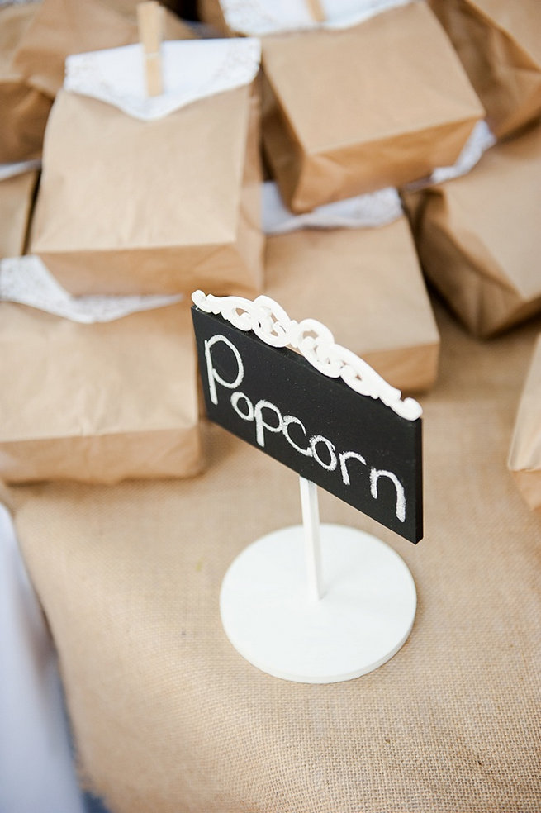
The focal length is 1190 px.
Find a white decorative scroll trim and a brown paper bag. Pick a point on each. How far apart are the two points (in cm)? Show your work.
White decorative scroll trim: at (307, 345), depth ≈ 61.8 cm
Brown paper bag: at (153, 197), depth ≈ 76.8 cm
Difference across the image ≈ 14.0 cm
Depth difference = 76.8 - 61.8 = 15.0 cm
Straight-line distance = √(difference across the image² + depth difference²) = √(14.0² + 15.0²) = 20.5 cm
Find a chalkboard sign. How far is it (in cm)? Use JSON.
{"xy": [310, 408], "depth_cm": 63.9}
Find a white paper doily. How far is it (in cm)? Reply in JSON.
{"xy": [177, 73], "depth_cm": 82.6}
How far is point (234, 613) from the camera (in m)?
0.748
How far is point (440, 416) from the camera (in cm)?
87.5
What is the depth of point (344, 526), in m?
0.804
